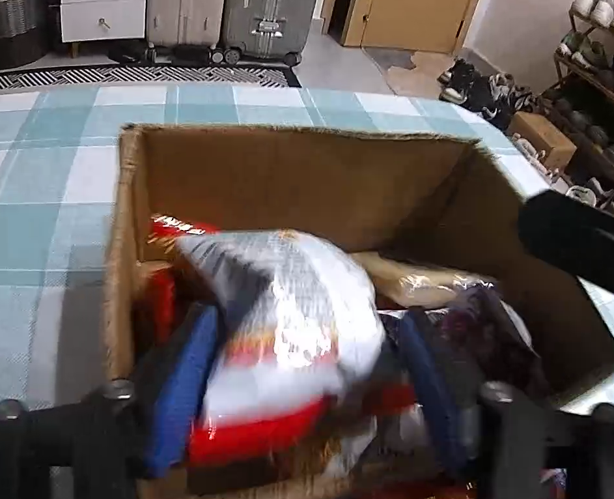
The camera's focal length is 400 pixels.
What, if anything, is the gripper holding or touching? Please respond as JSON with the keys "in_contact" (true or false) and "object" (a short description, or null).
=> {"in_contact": true, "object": "shiny packaged bag"}
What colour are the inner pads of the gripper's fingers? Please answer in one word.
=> Blue
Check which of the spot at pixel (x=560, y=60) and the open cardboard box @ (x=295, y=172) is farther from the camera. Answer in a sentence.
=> Between the open cardboard box @ (x=295, y=172) and the spot at pixel (x=560, y=60), the one that lies farther from the camera is the spot at pixel (x=560, y=60).
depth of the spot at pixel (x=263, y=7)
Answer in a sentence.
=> From the lens, the spot at pixel (x=263, y=7) is about 5.6 feet away.
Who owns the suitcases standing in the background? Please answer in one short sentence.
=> The owner of the suitcases cannot be determined from the photo.
